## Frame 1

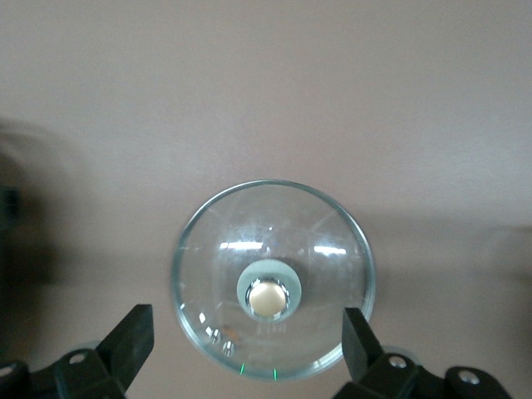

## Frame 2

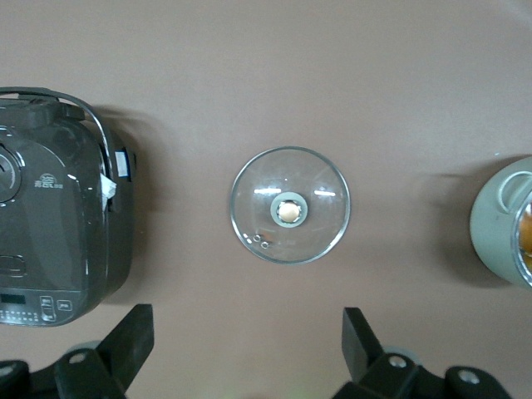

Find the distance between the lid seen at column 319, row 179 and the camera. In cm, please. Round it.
~64 cm
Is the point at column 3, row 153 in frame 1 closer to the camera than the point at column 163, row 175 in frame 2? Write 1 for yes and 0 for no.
1
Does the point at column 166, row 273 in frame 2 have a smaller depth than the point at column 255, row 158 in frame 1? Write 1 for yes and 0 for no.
0
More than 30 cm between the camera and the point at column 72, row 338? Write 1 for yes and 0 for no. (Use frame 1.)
1
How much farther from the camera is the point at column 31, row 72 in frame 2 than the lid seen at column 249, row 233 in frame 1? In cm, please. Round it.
26 cm
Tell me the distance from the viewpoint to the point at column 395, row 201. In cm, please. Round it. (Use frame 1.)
~37 cm
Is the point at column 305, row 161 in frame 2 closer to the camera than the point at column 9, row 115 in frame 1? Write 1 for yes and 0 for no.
0
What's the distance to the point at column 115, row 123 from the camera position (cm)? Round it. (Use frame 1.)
~39 cm
